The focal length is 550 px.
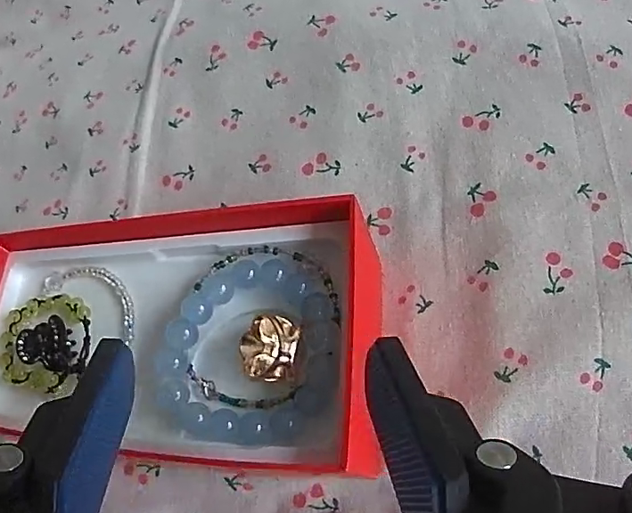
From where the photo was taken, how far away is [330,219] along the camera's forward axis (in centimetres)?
19.6

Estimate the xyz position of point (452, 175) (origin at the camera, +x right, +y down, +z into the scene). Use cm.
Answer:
(6.0, -3.5, 23.4)

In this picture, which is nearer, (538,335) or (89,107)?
(538,335)

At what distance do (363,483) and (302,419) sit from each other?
47 mm

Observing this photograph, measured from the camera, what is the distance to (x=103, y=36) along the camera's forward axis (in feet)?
1.143

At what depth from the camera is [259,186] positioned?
0.266 metres

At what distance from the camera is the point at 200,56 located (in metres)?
0.299

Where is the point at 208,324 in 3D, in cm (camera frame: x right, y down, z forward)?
(-4.1, 2.6, 20.4)

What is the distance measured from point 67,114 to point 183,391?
22.6 cm

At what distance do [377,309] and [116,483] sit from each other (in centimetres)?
13.9

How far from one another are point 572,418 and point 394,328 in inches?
3.16

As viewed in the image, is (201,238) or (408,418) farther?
(201,238)

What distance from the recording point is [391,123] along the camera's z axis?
252 millimetres

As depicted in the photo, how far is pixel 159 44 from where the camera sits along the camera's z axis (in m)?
0.316

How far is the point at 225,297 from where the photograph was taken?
20.1 cm

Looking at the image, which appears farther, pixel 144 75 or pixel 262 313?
pixel 144 75

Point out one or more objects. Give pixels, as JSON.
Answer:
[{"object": "blue bracelet", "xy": [196, 323]}, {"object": "box", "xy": [369, 286]}]

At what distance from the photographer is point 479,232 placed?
22.0cm
